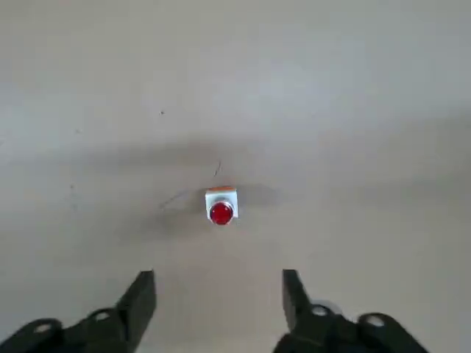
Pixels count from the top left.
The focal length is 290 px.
estimated width of the red switch	24 mm
depth of the red switch	303 mm
